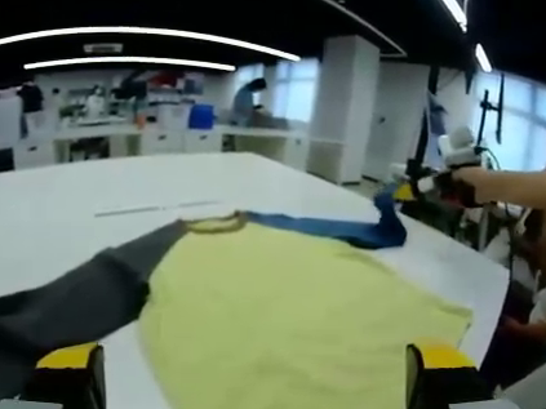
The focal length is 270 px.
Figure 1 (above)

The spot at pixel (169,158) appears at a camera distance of 41.2 in.
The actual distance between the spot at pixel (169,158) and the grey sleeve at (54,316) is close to 36.5 in.
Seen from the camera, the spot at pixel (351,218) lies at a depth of 24.2 in.
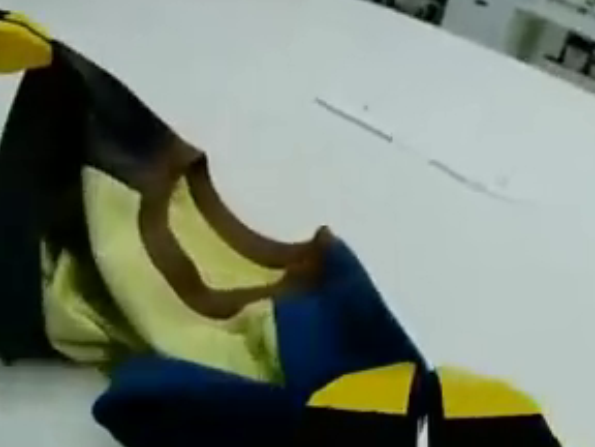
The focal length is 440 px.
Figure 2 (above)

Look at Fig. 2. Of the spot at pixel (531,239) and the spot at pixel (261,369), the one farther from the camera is the spot at pixel (531,239).
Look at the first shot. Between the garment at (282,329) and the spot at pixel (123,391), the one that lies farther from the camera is the garment at (282,329).
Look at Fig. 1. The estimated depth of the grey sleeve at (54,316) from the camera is 7.6 in.
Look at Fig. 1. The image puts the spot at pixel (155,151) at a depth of 88.3 in.
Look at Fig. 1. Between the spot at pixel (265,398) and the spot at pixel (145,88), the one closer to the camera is the spot at pixel (265,398).
